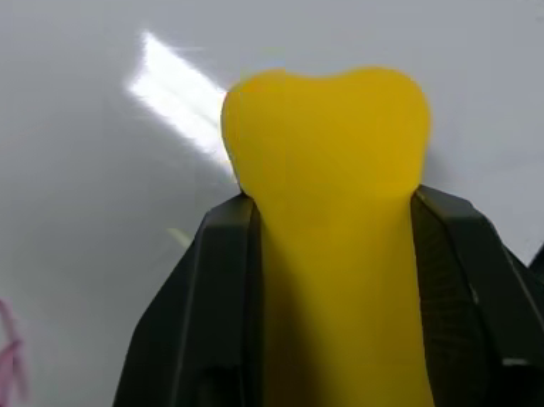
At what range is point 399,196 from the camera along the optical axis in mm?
98

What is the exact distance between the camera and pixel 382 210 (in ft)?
0.32

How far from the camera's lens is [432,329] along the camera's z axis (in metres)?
0.08

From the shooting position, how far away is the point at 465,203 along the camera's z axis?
0.09 m

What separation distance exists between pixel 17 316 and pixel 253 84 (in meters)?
0.07

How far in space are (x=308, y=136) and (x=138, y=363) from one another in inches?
1.96

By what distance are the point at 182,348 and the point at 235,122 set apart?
4.7 cm

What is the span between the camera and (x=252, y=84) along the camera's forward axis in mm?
101

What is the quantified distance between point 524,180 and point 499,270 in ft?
0.15

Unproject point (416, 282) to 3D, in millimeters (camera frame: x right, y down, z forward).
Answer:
(24, 13, 95)

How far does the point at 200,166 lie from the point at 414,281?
53mm

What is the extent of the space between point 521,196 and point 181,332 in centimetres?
7.5

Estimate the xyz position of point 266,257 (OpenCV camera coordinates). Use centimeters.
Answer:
(-0.1, 0.9, 9.6)

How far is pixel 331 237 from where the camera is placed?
0.315 ft

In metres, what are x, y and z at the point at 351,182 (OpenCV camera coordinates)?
(0.014, -0.004, 0.098)

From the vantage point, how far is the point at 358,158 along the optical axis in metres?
0.10

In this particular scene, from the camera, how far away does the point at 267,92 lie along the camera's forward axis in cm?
10.1

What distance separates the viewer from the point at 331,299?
9.4cm
